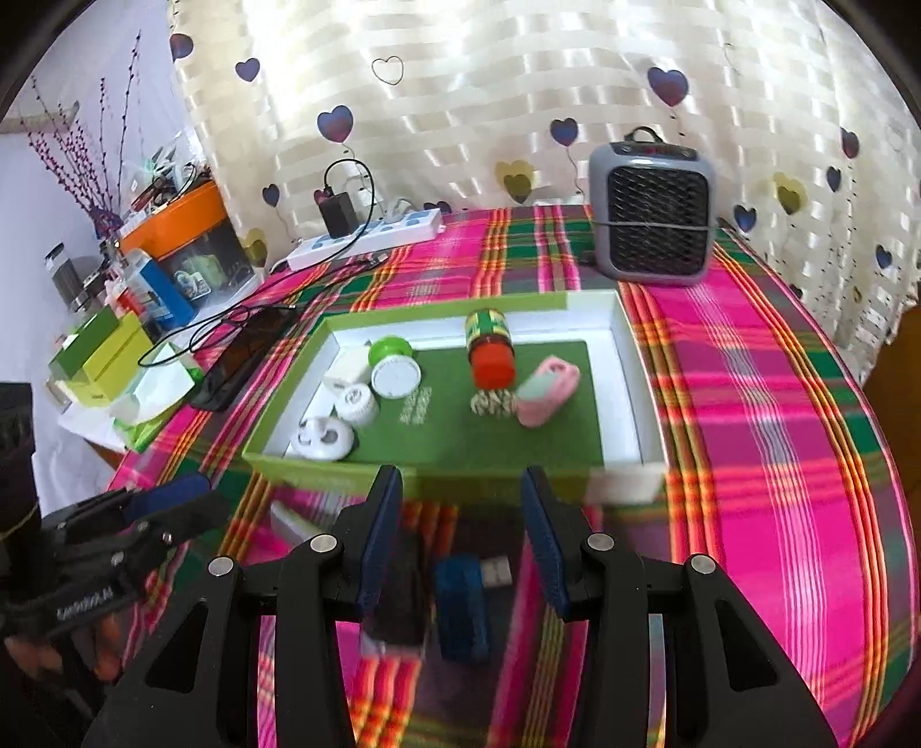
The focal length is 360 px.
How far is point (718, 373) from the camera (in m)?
0.200
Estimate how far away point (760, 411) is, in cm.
16.9
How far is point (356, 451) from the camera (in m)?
0.221
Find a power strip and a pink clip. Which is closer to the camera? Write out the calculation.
Power strip: at (423, 224), depth ≈ 44.8 cm
Pink clip: at (551, 385), depth ≈ 20.0 cm
Compare the depths: 20.0 < 44.8
Closer to the camera: pink clip
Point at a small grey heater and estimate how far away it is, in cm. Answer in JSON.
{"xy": [650, 193], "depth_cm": 22.7}
